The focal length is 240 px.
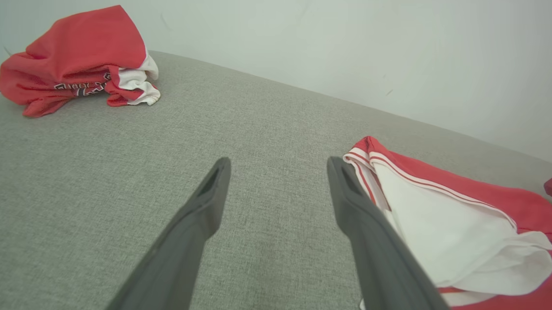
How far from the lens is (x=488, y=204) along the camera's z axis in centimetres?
24.0

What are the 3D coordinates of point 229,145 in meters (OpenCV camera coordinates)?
(-0.049, -0.010, 0.247)

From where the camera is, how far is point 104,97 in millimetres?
269

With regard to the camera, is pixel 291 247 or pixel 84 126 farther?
pixel 84 126

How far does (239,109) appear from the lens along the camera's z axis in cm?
30.9

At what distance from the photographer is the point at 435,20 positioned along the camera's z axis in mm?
517

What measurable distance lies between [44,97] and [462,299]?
1.360 ft

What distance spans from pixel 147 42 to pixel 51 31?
39.5 centimetres

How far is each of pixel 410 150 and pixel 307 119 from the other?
154 millimetres

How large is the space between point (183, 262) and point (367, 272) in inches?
2.10

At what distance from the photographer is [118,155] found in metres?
0.208

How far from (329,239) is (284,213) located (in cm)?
4.2

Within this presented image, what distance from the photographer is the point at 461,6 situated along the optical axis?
499 mm

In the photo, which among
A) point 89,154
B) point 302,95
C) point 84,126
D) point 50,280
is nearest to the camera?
point 50,280

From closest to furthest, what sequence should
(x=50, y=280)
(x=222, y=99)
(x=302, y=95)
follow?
(x=50, y=280) < (x=222, y=99) < (x=302, y=95)

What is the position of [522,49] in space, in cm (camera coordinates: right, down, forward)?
(58.8, -25.3, 53.0)

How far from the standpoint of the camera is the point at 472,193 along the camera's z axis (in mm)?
251

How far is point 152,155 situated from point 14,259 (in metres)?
0.115

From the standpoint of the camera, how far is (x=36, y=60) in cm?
22.0

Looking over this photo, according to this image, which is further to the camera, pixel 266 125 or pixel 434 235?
pixel 266 125

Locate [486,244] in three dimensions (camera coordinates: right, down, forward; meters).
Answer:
(0.188, 0.080, 0.202)

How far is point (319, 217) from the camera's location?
0.205m

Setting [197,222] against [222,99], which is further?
[222,99]
